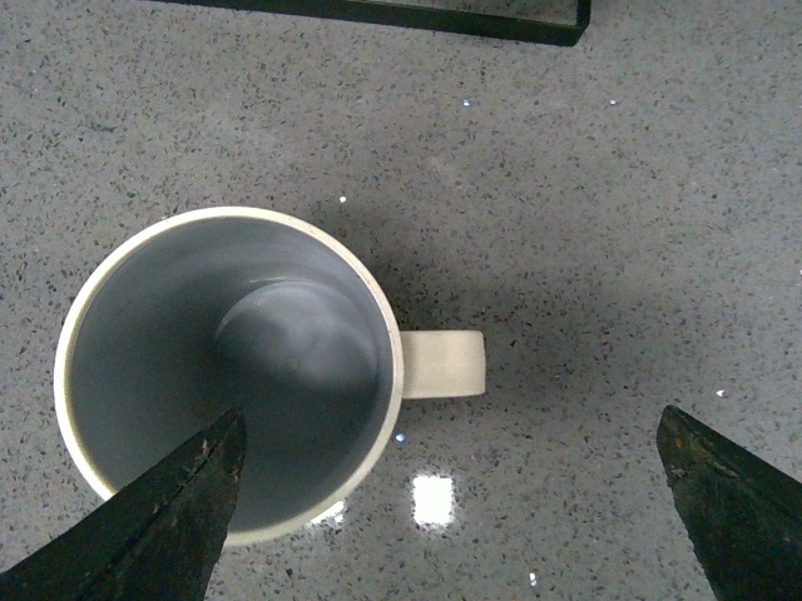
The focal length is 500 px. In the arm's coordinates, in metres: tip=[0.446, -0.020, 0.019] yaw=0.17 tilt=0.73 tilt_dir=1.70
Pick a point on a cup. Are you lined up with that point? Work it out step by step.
Cup: at (223, 307)
Spot straight below the gripper: (408, 412)
Error right in the picture ≈ -0.076 m
Error up in the picture ≈ 0.040 m
Picture right, in the arm's axes = (cos(yaw), sin(yaw)) = (cos(0.17), sin(0.17)) = (0.986, 0.169)
Picture up, in the arm's axes = (-sin(yaw), cos(yaw)) = (-0.169, 0.986)
Move = error right · picture right + error up · picture up = -0.076 · (0.986, 0.169) + 0.040 · (-0.169, 0.986) = (-0.082, 0.027) m
Goal = tip + move = (0.446, -0.020) + (-0.082, 0.027) = (0.364, 0.007) m
Length of the move = √((-0.082)² + 0.027²) = 0.086 m
Lined up (within 0.02 m)? 0.086 ≥ 0.02, so no
